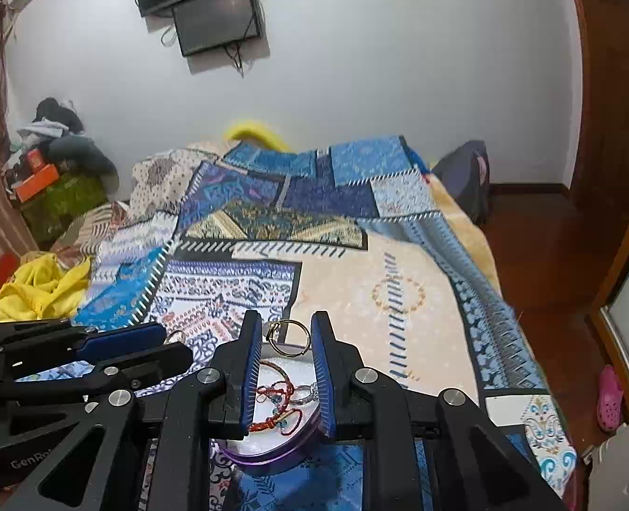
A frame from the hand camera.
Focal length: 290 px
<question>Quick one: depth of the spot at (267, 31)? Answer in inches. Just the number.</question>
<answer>41.2</answer>
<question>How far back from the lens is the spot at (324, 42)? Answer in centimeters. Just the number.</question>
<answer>108.4</answer>
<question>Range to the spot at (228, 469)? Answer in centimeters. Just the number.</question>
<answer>15.6</answer>
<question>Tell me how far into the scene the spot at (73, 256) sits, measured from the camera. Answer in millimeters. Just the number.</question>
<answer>801</answer>
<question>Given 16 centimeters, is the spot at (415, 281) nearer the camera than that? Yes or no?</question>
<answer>No</answer>
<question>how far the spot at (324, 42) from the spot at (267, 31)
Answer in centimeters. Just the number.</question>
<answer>26.9</answer>
